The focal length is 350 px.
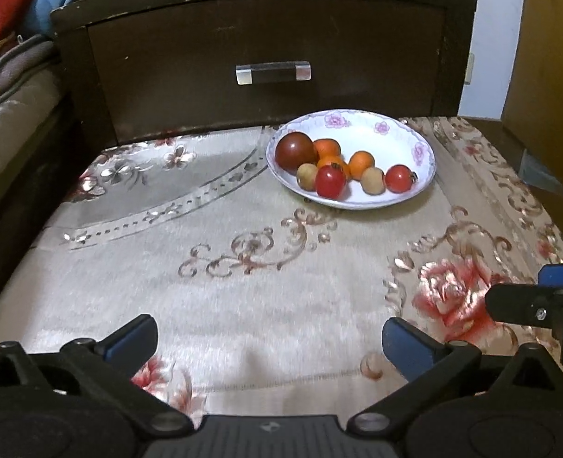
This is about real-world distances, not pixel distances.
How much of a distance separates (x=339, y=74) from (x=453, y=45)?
168 mm

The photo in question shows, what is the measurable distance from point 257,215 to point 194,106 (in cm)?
18.7

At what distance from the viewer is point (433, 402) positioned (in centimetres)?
6.5

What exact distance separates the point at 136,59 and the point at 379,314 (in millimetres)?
388

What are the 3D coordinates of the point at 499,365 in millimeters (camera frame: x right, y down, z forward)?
(65, 40, 82)

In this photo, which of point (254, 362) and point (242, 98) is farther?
point (242, 98)

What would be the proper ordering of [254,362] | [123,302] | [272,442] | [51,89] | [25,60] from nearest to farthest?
[272,442] → [254,362] → [123,302] → [25,60] → [51,89]

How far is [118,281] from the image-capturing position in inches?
11.08

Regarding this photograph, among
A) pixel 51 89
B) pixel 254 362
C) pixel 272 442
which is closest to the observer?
pixel 272 442

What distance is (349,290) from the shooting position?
0.890ft

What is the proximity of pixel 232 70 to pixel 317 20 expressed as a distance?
121mm

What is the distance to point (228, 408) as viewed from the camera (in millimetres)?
206

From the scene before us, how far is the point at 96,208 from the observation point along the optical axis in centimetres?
35.1

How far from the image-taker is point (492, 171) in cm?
36.7

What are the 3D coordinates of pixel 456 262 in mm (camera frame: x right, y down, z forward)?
(157, 29, 280)

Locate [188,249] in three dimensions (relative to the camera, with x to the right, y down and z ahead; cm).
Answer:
(-8.5, 1.9, 30.9)

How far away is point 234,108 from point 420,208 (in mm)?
259

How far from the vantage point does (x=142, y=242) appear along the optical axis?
0.316m

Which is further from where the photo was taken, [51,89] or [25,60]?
[51,89]

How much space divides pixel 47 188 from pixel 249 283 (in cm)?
28.5

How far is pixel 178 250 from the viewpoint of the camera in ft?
1.014

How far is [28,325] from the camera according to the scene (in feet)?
0.767

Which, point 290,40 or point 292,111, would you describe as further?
point 292,111
